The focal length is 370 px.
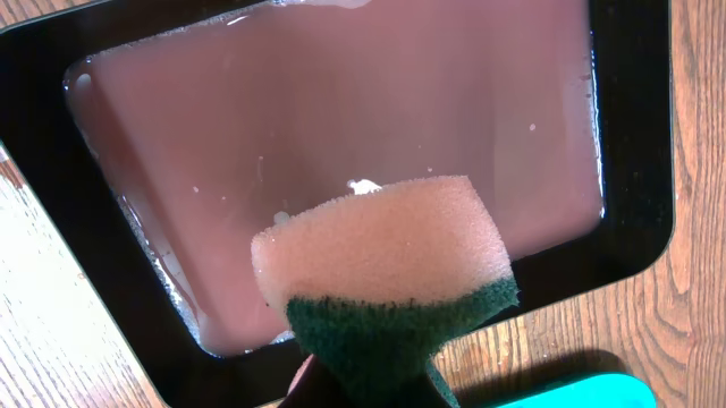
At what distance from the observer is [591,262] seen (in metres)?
0.204

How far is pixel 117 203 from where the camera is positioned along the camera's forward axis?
18.0 centimetres

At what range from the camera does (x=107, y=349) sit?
0.684 feet

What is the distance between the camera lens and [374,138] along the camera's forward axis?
0.623ft

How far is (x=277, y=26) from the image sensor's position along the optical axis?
6.63 inches

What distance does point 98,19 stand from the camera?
0.138 m

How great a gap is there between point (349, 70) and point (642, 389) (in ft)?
0.944

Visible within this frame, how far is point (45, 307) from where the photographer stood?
0.197m

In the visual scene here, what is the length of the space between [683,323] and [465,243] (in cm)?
29.2

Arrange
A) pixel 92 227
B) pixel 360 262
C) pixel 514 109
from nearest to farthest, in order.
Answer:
pixel 360 262, pixel 92 227, pixel 514 109

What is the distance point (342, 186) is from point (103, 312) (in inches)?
5.89

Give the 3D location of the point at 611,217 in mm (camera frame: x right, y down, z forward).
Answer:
(145, 7, 214)

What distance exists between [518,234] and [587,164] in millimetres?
55

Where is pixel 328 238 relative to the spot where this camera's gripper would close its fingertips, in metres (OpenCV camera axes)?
(-0.006, -0.027, -0.023)

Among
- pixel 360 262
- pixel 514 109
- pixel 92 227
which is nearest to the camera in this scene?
pixel 360 262

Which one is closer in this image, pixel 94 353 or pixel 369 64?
pixel 369 64

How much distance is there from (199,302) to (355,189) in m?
0.106

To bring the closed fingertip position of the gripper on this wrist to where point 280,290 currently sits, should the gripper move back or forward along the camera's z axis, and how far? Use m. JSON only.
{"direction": "back", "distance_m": 0.022}

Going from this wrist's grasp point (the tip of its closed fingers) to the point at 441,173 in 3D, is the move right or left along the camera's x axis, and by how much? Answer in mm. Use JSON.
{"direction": "right", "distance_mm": 43}

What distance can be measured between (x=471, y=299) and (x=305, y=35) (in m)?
0.147

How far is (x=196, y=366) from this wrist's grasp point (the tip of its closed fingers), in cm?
15.1

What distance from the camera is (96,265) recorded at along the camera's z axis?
158 millimetres

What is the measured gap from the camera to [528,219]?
0.706ft

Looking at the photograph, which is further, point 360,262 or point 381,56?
point 381,56

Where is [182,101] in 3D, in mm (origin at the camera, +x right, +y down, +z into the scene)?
(-85, -49, 172)

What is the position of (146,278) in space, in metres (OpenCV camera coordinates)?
(-0.110, 0.037, 0.185)
